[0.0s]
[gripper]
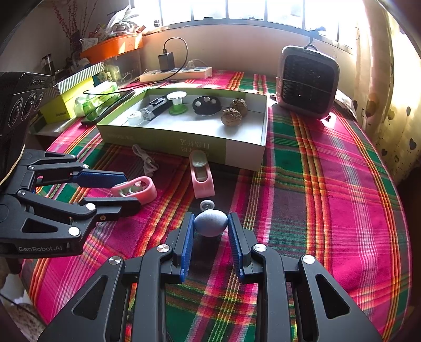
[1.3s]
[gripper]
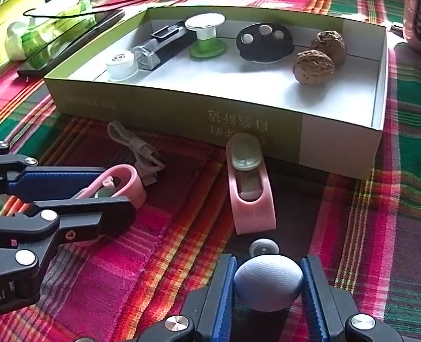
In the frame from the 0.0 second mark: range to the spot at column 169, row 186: 6.4 inches
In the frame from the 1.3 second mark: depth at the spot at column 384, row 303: 4.1 inches
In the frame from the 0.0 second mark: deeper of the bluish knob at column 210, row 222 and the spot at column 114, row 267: The bluish knob at column 210, row 222
